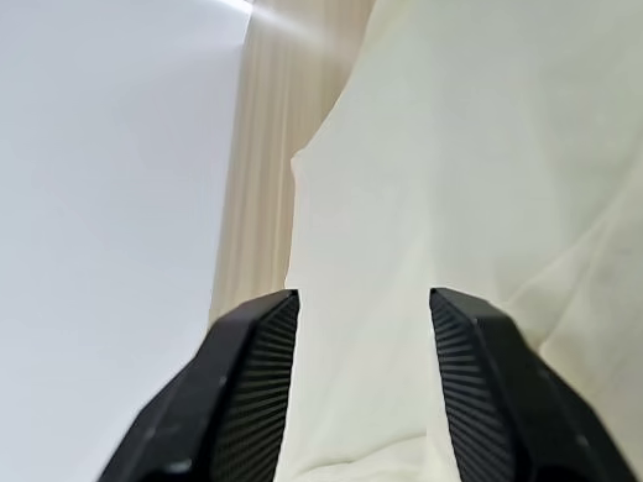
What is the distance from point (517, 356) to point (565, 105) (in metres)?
0.122

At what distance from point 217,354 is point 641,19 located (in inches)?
6.57

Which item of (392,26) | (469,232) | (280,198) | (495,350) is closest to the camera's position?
(495,350)

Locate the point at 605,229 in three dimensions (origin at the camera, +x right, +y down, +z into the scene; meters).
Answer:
(0.093, -0.004, 0.116)

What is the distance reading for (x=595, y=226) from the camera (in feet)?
0.392

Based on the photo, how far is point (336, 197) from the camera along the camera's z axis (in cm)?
30.5

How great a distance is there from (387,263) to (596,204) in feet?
0.390

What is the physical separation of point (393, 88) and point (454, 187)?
103 millimetres

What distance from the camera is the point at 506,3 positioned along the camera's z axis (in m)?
0.175

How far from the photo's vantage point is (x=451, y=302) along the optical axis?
0.274 ft

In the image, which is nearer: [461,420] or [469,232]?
[461,420]

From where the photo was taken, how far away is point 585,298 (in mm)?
116

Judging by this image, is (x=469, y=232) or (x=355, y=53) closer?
(x=469, y=232)

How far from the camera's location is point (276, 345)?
81mm

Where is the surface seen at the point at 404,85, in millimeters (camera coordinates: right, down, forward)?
(54, -100, 241)

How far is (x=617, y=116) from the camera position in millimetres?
121

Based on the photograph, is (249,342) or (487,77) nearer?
(249,342)

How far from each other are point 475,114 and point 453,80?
0.100 ft

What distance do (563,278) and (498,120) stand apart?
0.080 m

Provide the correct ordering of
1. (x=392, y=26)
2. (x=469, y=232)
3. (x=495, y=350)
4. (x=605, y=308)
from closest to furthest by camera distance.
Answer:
(x=495, y=350), (x=605, y=308), (x=469, y=232), (x=392, y=26)

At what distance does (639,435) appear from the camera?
0.321ft

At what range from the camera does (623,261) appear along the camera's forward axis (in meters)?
0.110

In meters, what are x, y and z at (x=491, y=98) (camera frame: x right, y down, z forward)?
(0.080, -0.067, 0.173)
